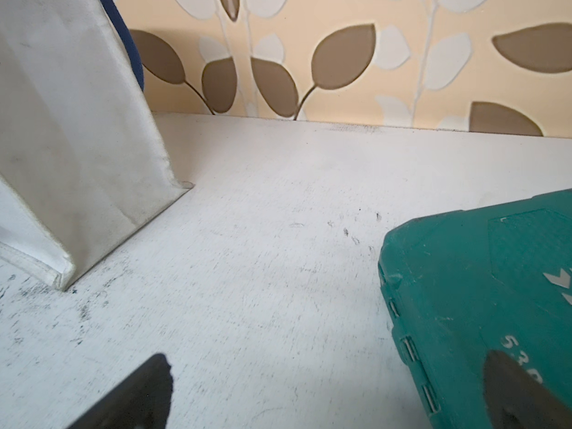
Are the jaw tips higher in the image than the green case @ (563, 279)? no
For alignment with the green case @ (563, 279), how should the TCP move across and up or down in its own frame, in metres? 0.139 meters right, 0.032 meters down
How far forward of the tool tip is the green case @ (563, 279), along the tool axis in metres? 0.078 meters
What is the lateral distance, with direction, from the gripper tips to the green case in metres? 0.139 meters right
